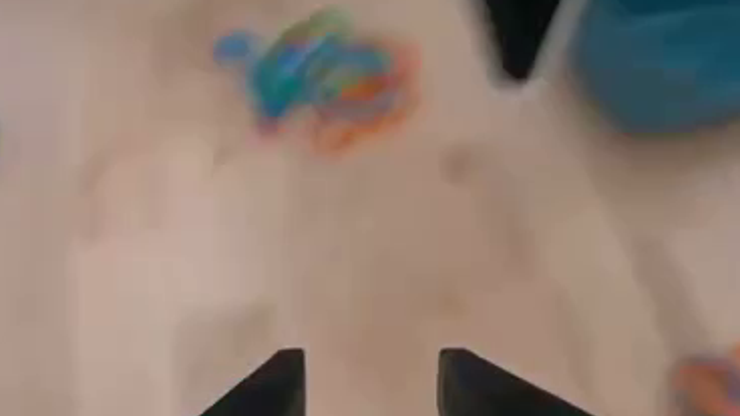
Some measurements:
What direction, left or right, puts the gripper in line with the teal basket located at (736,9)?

Right

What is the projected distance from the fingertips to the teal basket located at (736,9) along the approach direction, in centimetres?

Approximately 35.3 centimetres

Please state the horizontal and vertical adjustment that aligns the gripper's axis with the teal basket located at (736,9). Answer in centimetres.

Right by 26.0 centimetres; up by 7.5 centimetres

